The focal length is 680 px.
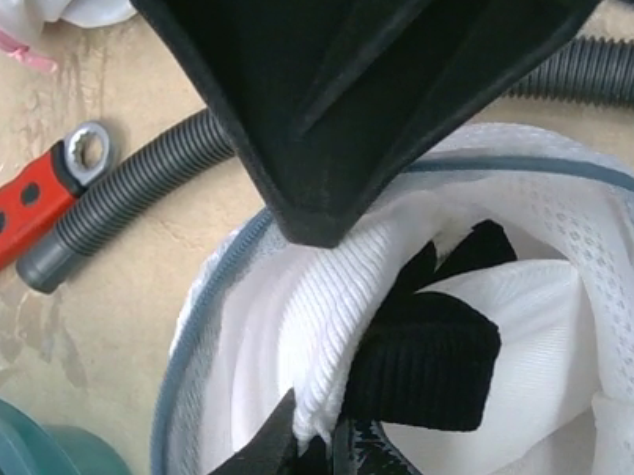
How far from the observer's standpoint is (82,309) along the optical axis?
0.365m

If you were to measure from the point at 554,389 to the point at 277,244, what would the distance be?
0.076 meters

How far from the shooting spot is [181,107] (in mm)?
349

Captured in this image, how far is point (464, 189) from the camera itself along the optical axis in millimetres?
146

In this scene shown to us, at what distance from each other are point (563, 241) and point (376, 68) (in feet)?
0.201

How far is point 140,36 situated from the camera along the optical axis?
36.5 cm

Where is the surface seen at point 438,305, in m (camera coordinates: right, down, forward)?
(0.024, 0.013, 0.129)

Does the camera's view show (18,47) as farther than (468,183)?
Yes

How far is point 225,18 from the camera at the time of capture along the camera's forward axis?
10.2 centimetres

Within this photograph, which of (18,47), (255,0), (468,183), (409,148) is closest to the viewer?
(255,0)

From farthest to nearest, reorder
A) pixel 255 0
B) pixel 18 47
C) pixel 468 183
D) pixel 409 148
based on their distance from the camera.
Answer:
pixel 18 47, pixel 468 183, pixel 409 148, pixel 255 0

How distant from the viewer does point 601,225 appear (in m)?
0.145

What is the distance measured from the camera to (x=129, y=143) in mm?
362

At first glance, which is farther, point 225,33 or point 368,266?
point 368,266

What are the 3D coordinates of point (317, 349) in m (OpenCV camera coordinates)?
(0.000, 0.020, 0.121)

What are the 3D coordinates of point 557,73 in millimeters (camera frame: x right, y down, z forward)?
(89, -60, 247)

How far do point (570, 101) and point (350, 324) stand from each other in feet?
0.557

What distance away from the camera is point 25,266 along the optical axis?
13.82 inches

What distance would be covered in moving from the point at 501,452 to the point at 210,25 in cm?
12.2

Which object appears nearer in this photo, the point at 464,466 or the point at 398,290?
the point at 398,290

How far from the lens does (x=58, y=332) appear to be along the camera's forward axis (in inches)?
14.59

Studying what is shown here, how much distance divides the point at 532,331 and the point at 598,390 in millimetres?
28

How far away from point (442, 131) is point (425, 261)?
0.035 m
